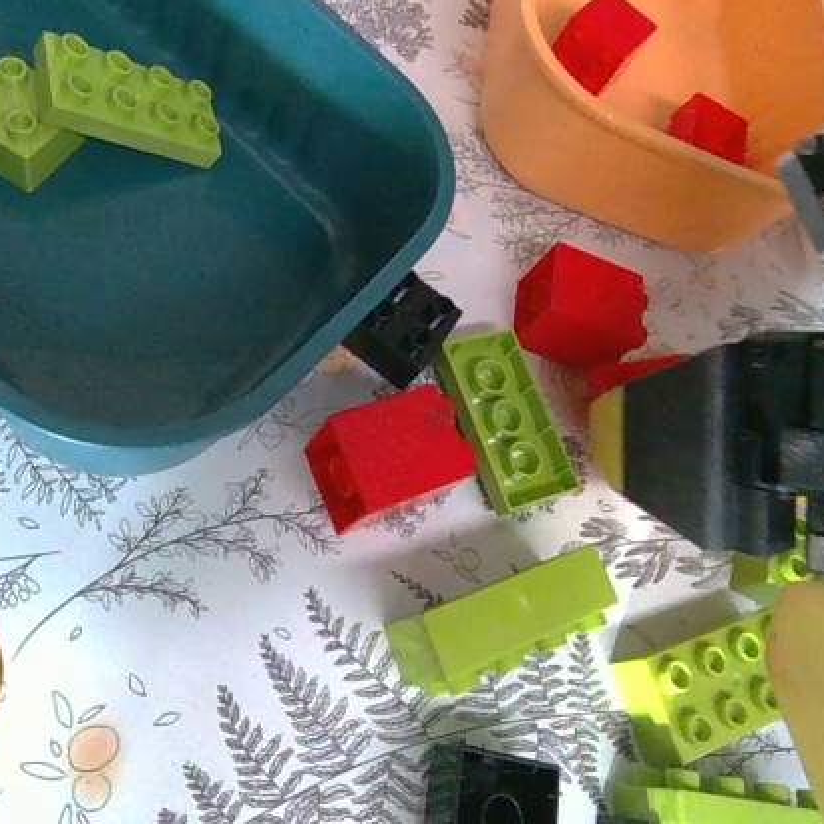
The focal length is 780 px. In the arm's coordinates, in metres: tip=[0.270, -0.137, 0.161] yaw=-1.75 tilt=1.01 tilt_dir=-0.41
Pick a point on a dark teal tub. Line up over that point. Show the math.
Dark teal tub: pixel (132, 307)
Going straight down, the gripper lands at: (200, 716)
Gap right in the image ≈ -0.035 m
Gap up in the image ≈ 0.122 m
Image right, in the arm's axes = (cos(yaw), sin(yaw)) = (cos(-1.75), sin(-1.75)) = (-0.178, -0.984)
Image up, in the arm's axes = (-sin(yaw), cos(yaw)) = (0.984, -0.178)
Move = gap right × image right + gap up × image up = -0.035 × (-0.178, -0.984) + 0.122 × (0.984, -0.178) = (0.126, 0.013) m
Goal = tip + move = (0.270, -0.137) + (0.126, 0.013) = (0.396, -0.124) m
Distance to move = √(0.126² + 0.013²) = 0.127 m
Lined up to begin with (within 0.02 m)? 0.127 ≥ 0.02, so no
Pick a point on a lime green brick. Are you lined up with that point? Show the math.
Lime green brick: pixel (102, 96)
Going straight down, the gripper lands at: (200, 716)
Gap right in the image ≈ -0.056 m
Gap up in the image ≈ 0.184 m
Image right, in the arm's axes = (cos(yaw), sin(yaw)) = (cos(-1.75), sin(-1.75)) = (-0.178, -0.984)
Image up, in the arm's axes = (-sin(yaw), cos(yaw)) = (0.984, -0.178)
Move = gap right × image right + gap up × image up = -0.056 × (-0.178, -0.984) + 0.184 × (0.984, -0.178) = (0.191, 0.022) m
Goal = tip + move = (0.270, -0.137) + (0.191, 0.022) = (0.461, -0.115) m
Distance to move = √(0.191² + 0.022²) = 0.192 m
Lined up (within 0.02 m)? 0.192 ≥ 0.02, so no
